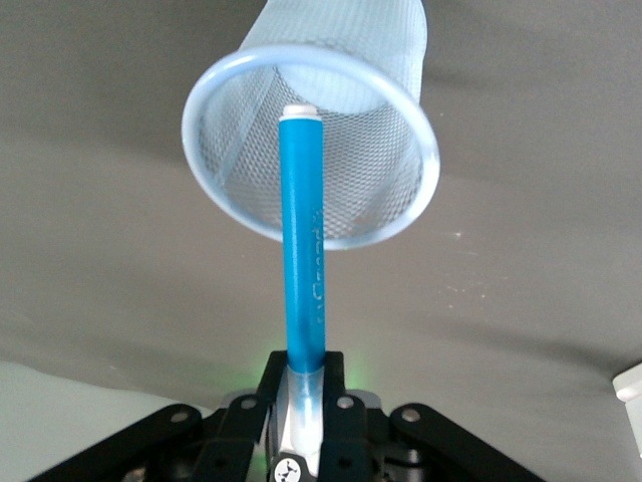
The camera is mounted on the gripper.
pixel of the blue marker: (302, 242)
